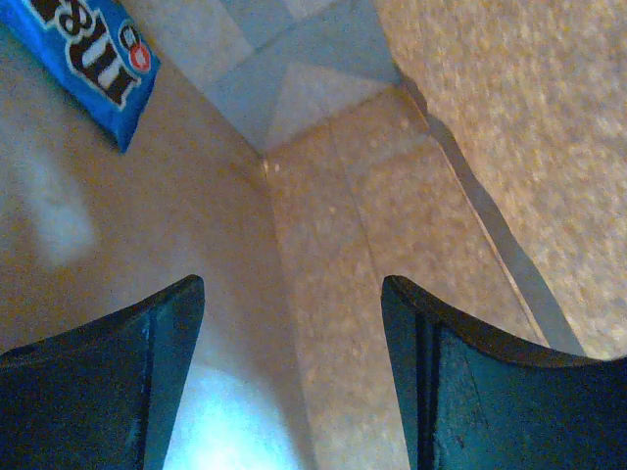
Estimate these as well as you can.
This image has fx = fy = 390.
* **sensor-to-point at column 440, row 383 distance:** 90 millimeters.
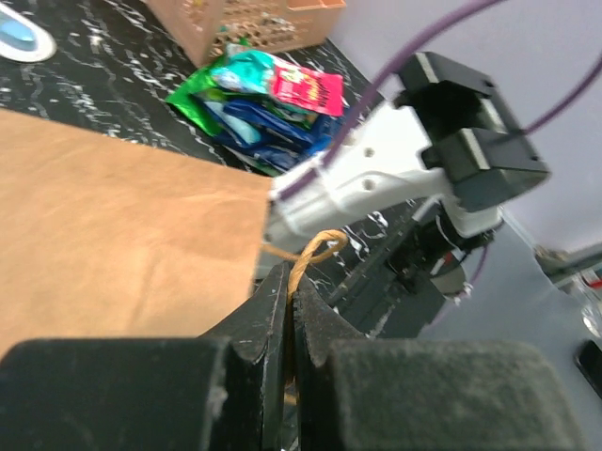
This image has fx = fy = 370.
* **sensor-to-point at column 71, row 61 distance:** 478 millimeters.
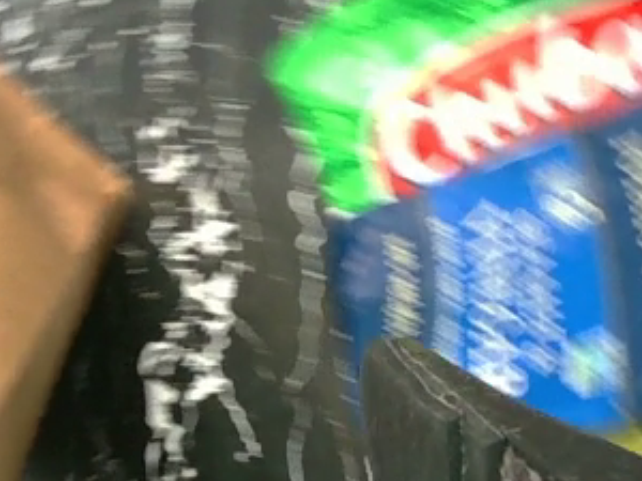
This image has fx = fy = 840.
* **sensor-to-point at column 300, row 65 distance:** 416 millimeters.
